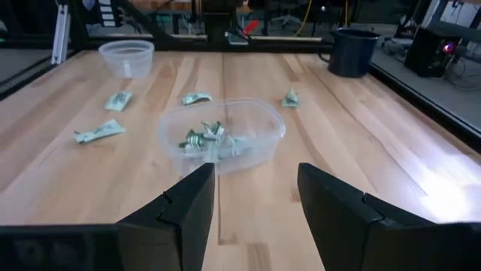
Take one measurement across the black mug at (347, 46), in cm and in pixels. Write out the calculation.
Real size ≈ 11.1 cm
Endpoints: (339, 75), (353, 29)
Size in pixels = √((353 − 339)² + (75 − 29)²) = 48 px
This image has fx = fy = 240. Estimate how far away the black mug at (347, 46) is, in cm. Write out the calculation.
Depth = focal length × real size ÷ size in pixels = 240 × 11.1 ÷ 48 = 55.5 cm
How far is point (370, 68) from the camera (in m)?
0.573
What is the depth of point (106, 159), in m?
0.298
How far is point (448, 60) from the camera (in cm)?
257.0
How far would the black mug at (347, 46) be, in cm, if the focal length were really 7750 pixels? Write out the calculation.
Depth = focal length × real size ÷ size in pixels = 7750 × 11.1 ÷ 48 = 1792.2 cm
